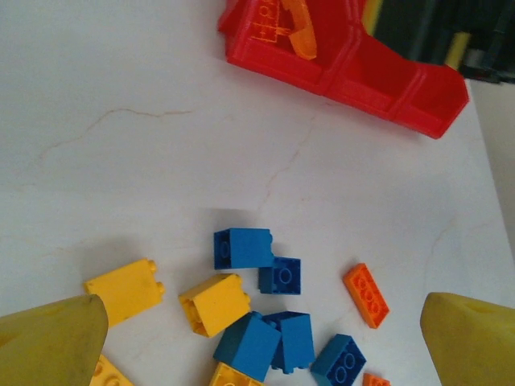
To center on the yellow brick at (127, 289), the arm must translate left.
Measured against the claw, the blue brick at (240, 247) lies left.
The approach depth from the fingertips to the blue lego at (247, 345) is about 9 centimeters.
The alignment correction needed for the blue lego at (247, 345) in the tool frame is 1 centimeter left and 13 centimeters down.
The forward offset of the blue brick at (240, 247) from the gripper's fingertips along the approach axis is 14 centimeters.
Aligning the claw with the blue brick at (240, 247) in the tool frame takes 2 centimeters left and 8 centimeters down.
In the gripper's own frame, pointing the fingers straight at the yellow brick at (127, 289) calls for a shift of 8 centimeters left and 7 centimeters down.
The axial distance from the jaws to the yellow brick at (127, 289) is 8 centimeters.
